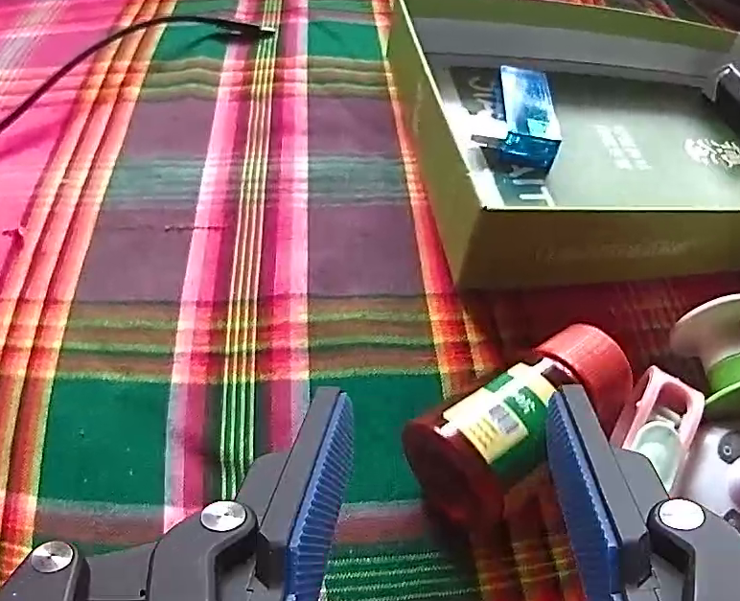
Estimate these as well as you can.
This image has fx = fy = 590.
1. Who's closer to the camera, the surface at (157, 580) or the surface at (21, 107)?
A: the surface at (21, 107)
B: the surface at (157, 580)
B
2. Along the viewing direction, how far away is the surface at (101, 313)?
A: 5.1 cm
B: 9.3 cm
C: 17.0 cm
C
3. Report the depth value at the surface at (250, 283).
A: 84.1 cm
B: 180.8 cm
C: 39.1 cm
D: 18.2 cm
D
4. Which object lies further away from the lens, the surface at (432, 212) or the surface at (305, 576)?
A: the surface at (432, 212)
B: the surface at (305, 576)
A
